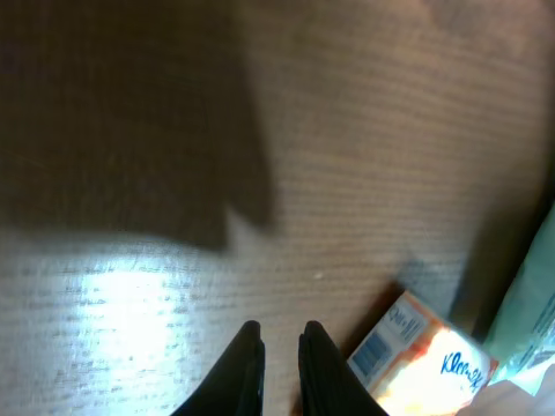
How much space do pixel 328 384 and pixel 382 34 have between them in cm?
8.9

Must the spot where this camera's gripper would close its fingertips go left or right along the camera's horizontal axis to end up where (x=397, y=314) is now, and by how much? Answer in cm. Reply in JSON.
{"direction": "right", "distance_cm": 4.6}

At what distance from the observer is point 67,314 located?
9.6 centimetres

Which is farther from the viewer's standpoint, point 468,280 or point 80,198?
point 468,280

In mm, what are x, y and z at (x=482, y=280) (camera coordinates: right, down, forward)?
(98, 34, 178)

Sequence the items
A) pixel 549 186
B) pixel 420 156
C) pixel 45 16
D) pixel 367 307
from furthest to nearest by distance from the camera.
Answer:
pixel 549 186 → pixel 367 307 → pixel 420 156 → pixel 45 16

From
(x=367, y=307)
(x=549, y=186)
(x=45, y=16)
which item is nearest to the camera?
(x=45, y=16)

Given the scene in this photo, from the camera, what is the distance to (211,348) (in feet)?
0.399

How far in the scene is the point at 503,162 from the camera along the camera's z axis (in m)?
0.148

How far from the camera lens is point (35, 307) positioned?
0.092 m

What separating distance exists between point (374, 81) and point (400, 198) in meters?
0.043

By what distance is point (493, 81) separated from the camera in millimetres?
127

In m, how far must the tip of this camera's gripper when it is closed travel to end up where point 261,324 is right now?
0.032

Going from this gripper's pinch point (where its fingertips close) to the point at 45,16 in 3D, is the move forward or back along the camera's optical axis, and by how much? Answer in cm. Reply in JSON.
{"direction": "back", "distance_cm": 2.5}

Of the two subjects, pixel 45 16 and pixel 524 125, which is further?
pixel 524 125

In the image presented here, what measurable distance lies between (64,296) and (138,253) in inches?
0.81

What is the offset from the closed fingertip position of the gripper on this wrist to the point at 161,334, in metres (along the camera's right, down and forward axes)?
(-0.034, 0.004, 0.016)

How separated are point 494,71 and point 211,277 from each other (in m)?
0.115

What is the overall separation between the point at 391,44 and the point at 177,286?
0.091 m

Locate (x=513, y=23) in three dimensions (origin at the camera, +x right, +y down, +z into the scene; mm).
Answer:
(77, -60, 121)

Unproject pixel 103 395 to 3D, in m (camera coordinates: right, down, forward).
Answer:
(-0.052, 0.056, 0.111)

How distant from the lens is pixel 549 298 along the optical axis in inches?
6.39

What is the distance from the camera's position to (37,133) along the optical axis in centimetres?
7.7

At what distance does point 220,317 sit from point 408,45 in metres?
0.099

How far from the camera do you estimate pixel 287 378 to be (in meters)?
0.145

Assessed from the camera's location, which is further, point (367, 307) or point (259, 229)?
point (367, 307)

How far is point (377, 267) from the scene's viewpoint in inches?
5.54
